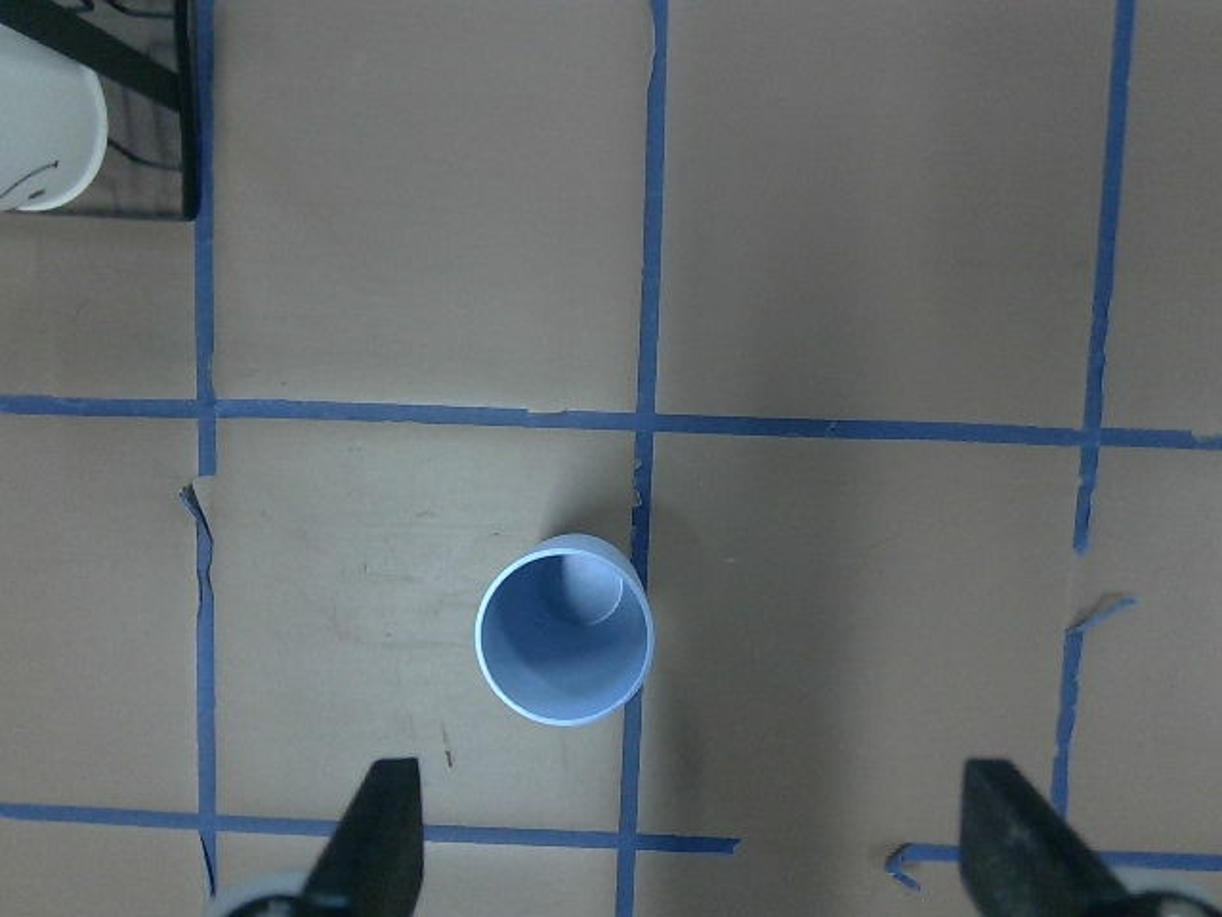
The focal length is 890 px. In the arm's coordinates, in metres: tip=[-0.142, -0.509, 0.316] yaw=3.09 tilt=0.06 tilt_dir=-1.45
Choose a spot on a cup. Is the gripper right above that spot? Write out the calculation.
Cup: at (566, 621)
Where the gripper would land: (650, 537)
Offset right in the image ≈ -0.048 m
Offset up in the image ≈ -0.047 m
Image right, in the arm's axes = (cos(yaw), sin(yaw)) = (cos(3.09), sin(3.09)) = (-0.999, 0.052)
Image up, in the arm's axes = (-sin(yaw), cos(yaw)) = (-0.052, -0.999)
Move = offset right × image right + offset up × image up = -0.048 × (-0.999, 0.052) + (-0.047) × (-0.052, -0.999) = (0.050, 0.044) m
New position = tip + move = (-0.142, -0.509) + (0.050, 0.044) = (-0.092, -0.465) m
Length of the move = √(0.050² + 0.044²) = 0.067 m
Lined up (within 0.02 m)? 0.067 ≥ 0.02, so no
